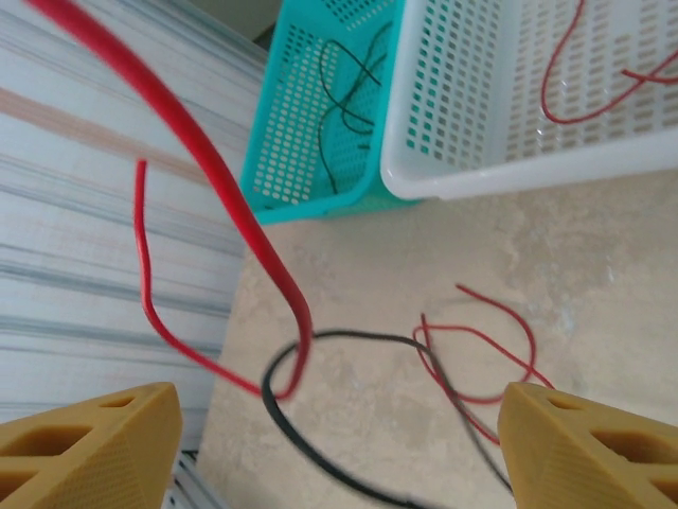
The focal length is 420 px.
What's the depth to the spot at 410,312? Tell me briefly. 40.7 cm or so.
Between the spot at 666,213 and the spot at 230,346, how far is it? Tell me briefly. roughly 59.2 cm
The spot at 195,52 and the spot at 30,90: which is further from the camera? Tell me briefly. Probably the spot at 195,52.
How far is the spot at 199,121 from where the picture was taken? Answer in a sentence. The camera is 74.5 cm from the spot at 199,121.
Is the separation between the spot at 486,346 and the camera under 20 cm? Write 1 for yes and 0 for no. 0
